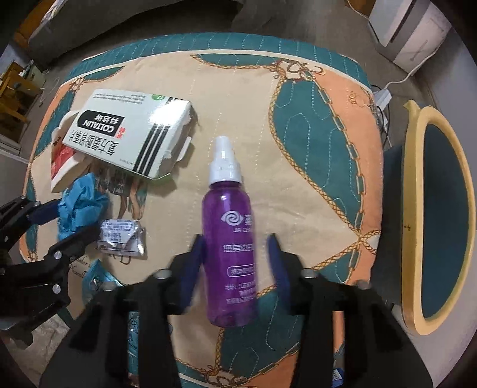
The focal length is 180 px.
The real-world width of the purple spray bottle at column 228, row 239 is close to 3.2 centimetres.
